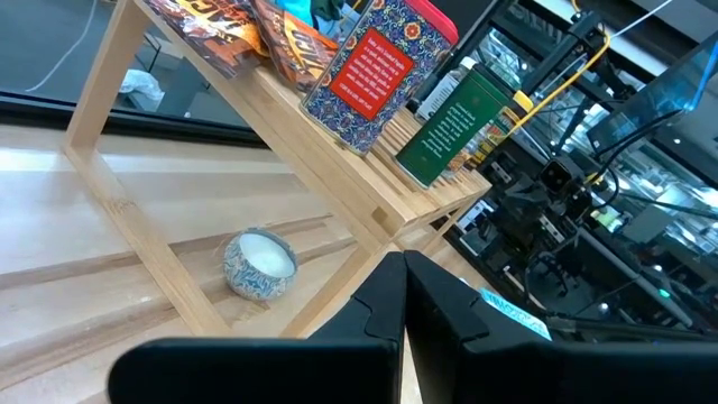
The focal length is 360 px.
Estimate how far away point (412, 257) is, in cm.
9.9
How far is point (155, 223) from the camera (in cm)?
30.5
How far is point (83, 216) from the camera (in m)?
0.267
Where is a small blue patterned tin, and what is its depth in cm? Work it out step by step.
Position in the image: (395, 48)
Opposite edges: (345, 41), (410, 93)
Size in pixels = √((410 − 345)² + (93 − 41)²) = 83 px
Actual size ≈ 4.3 cm
Depth = focal length × actual size / size in pixels = 360 × 4.3 / 83 = 18.7 cm
